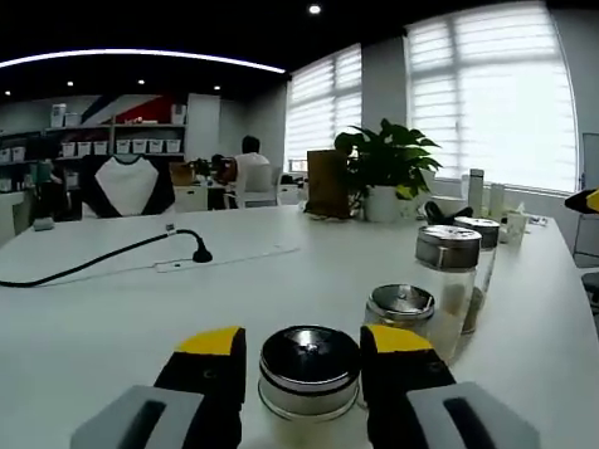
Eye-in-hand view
Q: Tell me the distance from the viewpoint to the seasoning bottle located at (308, 396). [feet] Just the number.
A: 0.3
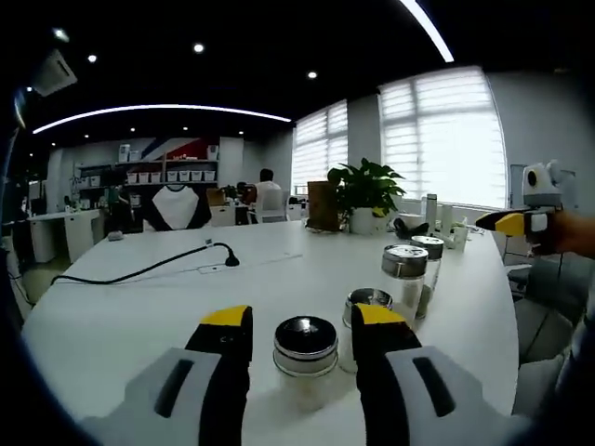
Q: Tell me the distance from the viewpoint to the seasoning bottle located at (306, 358). [feet] Just the number.
A: 0.3
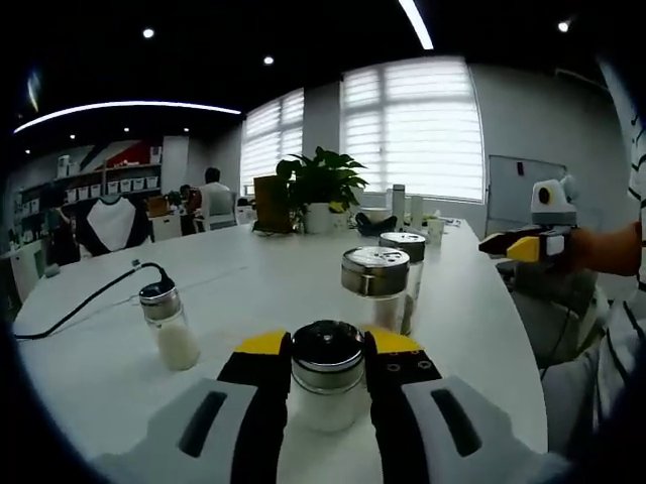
Q: Tell me the distance from the viewpoint to the shaker located at (327, 375). [feet] Just the number.
A: 0.3
